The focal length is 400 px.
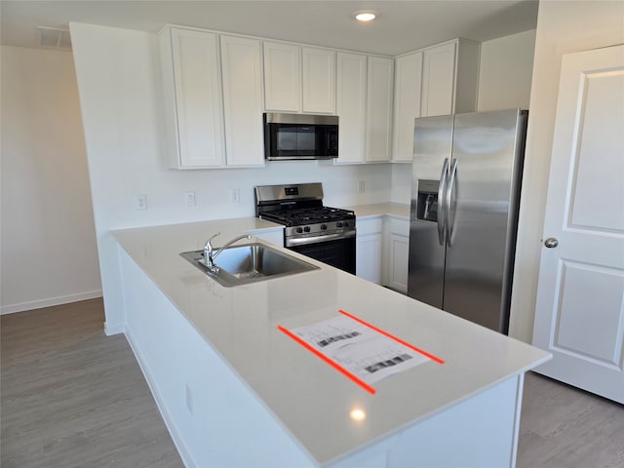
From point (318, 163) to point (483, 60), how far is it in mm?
1753

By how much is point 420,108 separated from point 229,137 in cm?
184

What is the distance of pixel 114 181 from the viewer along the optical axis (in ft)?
10.4

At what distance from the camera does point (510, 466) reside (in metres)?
1.33

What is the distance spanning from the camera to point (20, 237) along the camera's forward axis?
3.80 m

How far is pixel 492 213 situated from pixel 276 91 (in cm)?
200

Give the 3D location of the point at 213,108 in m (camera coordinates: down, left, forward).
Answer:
(-0.99, 0.78, 3.19)

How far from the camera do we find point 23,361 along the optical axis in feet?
9.73

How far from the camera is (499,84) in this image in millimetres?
3502

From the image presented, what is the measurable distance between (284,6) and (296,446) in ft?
8.39

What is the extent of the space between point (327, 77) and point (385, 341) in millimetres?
2978

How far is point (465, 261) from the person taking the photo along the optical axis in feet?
10.2

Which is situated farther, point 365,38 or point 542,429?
point 365,38

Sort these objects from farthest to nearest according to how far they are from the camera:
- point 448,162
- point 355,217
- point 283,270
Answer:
point 355,217 > point 448,162 > point 283,270

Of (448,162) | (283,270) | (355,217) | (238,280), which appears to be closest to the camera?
(238,280)

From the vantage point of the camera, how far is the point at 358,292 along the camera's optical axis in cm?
178

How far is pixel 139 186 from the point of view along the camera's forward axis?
3.28m

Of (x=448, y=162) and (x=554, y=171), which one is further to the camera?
(x=448, y=162)

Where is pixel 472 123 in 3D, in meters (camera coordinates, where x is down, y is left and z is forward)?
(-0.80, -1.15, 2.91)

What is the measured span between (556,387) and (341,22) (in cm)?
288

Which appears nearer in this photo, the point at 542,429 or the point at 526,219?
the point at 542,429

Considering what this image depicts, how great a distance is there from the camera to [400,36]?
3.34 m

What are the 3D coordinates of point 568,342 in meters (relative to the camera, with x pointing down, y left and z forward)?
(0.68, -1.60, 2.52)
